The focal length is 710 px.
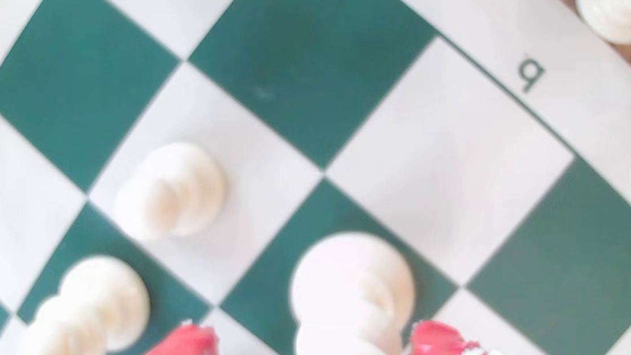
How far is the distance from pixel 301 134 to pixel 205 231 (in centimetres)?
2.9

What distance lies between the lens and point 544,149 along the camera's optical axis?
13.8 centimetres

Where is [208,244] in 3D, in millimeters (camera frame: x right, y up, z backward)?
(-22, -14, -146)

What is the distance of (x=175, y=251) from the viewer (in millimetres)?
147

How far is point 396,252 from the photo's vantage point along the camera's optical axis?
143 mm

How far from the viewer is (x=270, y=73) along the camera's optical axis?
140mm

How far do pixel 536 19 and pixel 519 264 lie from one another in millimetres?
51

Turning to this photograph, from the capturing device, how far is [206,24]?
0.140 m

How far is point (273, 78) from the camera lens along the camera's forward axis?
0.140 m

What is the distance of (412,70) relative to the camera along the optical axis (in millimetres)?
138

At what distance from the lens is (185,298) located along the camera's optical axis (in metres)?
0.148

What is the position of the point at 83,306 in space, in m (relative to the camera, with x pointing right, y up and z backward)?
(-0.045, -0.024, -0.127)

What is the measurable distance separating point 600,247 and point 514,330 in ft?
0.084

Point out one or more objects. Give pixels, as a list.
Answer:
- king [349, 331]
